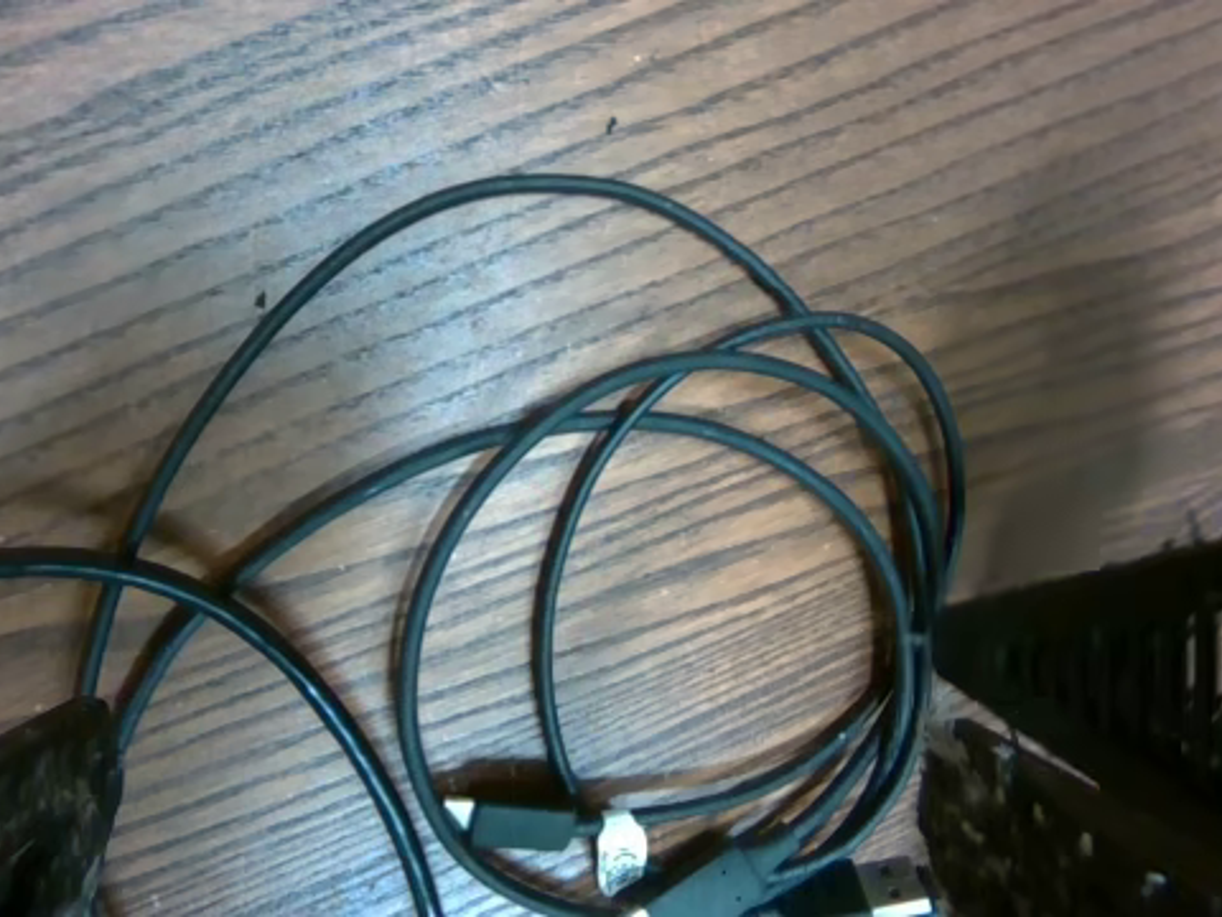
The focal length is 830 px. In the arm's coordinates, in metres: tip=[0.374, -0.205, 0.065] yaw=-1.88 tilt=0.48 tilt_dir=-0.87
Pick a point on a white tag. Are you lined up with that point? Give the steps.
White tag: pixel (622, 839)
Going straight down, the gripper lands at: (432, 612)
Gap right in the image ≈ 0.042 m
Gap up in the image ≈ -0.052 m
Image right, in the arm's axes = (cos(yaw), sin(yaw)) = (cos(-1.88), sin(-1.88)) = (-0.304, -0.953)
Image up, in the arm's axes = (-sin(yaw), cos(yaw)) = (0.953, -0.304)
Move = gap right × image right + gap up × image up = 0.042 × (-0.304, -0.953) + (-0.052) × (0.953, -0.304) = (-0.062, -0.024) m
New position = tip + move = (0.374, -0.205) + (-0.062, -0.024) = (0.312, -0.229) m
Length of the move = √((-0.062)² + (-0.024)²) = 0.066 m
Lined up (within 0.02 m)? 0.066 ≥ 0.02, so no
